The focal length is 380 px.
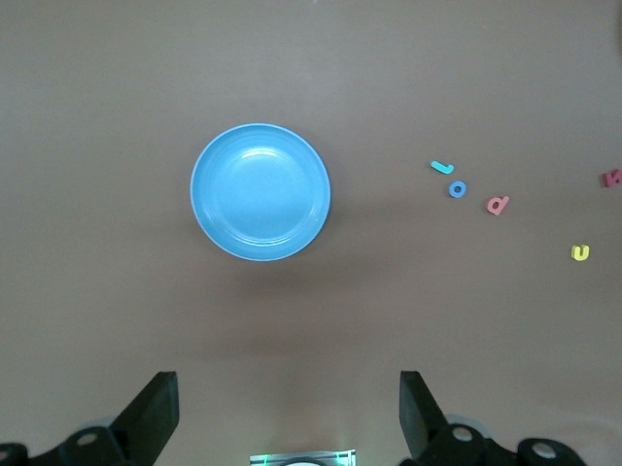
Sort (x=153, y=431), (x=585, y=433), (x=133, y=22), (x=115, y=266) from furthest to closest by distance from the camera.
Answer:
(x=585, y=433) → (x=115, y=266) → (x=133, y=22) → (x=153, y=431)

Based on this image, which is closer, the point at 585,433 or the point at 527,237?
the point at 527,237

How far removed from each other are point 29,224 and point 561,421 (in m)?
0.956

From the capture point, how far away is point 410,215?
0.576 metres

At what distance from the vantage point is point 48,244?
0.565 meters

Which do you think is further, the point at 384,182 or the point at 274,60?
the point at 384,182

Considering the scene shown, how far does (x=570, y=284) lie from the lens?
61.6 cm

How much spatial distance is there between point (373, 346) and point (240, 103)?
1.425 ft

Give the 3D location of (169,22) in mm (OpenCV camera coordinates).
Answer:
(-192, -285, 495)

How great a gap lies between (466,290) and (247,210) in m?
0.372

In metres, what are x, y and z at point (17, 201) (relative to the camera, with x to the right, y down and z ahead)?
(-0.434, -0.053, 0.547)

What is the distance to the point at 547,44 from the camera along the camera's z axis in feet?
1.705

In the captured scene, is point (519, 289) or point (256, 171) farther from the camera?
point (519, 289)

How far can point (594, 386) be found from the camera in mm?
668

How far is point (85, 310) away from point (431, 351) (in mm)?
570

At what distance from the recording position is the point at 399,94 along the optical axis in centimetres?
53.1

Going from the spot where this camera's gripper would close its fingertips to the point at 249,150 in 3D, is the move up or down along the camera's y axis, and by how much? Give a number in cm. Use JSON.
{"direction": "up", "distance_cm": 18.6}

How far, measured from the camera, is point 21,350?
1.995ft

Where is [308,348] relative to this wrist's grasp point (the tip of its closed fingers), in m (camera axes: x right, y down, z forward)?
(0.001, 0.122, 0.462)

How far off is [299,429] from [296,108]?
54.3cm

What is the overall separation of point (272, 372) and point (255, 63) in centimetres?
48.2

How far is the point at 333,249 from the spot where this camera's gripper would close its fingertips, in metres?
0.425

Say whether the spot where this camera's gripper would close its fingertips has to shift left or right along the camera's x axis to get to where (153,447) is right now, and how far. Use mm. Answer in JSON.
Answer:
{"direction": "left", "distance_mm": 45}

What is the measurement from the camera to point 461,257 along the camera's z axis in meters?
0.597

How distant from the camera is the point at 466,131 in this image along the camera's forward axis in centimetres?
54.7

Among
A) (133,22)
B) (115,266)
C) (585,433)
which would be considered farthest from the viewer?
(585,433)

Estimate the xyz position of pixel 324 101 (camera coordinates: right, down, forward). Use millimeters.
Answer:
(14, -191, 529)
